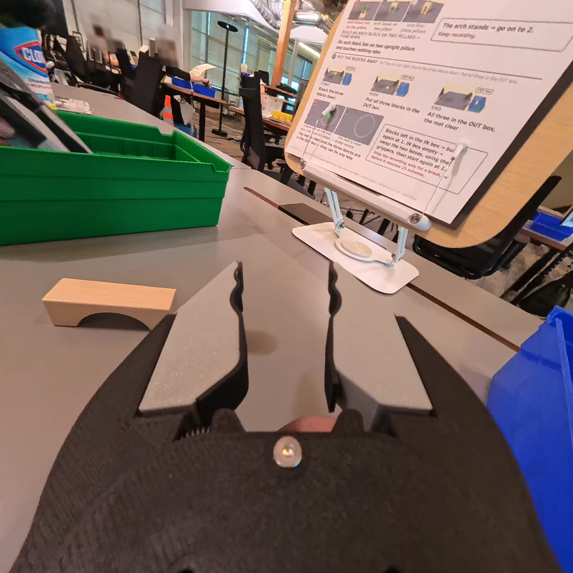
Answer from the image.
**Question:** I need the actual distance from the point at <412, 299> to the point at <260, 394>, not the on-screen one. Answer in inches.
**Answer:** 11.8 inches.

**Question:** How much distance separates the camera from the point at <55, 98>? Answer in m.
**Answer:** 0.898 meters.

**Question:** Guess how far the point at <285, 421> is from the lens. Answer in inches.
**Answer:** 7.4 inches.

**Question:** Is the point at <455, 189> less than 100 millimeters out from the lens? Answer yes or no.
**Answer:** No.

